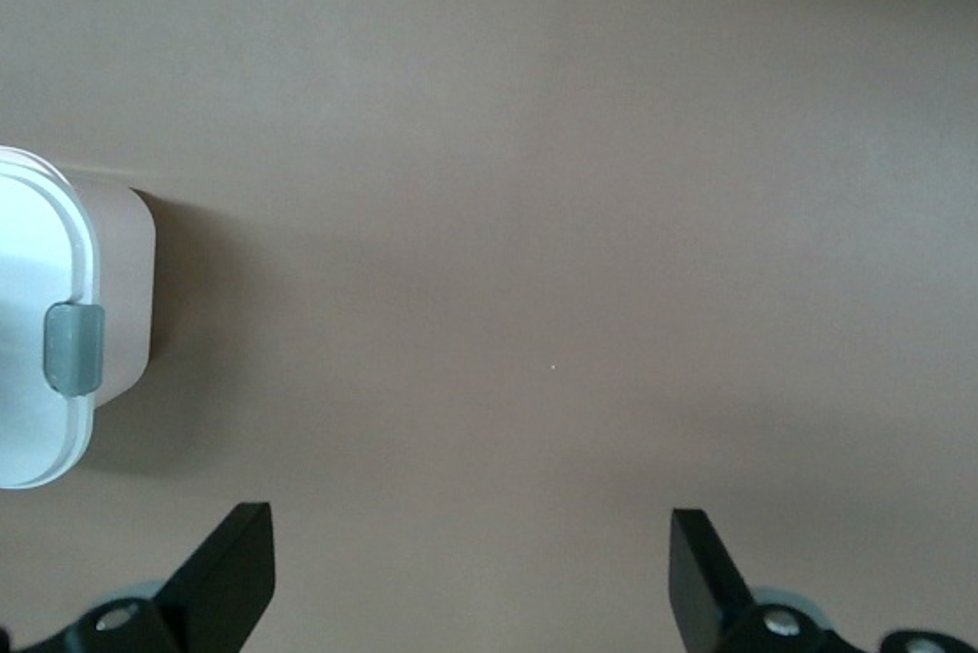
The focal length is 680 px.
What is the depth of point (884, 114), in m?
0.583
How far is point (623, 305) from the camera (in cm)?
60.8
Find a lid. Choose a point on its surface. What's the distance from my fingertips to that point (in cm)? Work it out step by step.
Where the fingertips would meet: at (479, 526), depth ≈ 16.4 cm
Lid: at (32, 315), depth ≈ 47.0 cm
Forward = object depth − fingertip depth = 47.0 − 16.4 = 30.6 cm
Right of the fingertips ≈ -33.4 cm
Down from the fingertips ≈ -3.4 cm
Total distance = √(forward² + right² + down²) = √(30.6² + (-33.4)² + (-3.4)²) = 45.4 cm
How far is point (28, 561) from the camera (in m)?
0.654
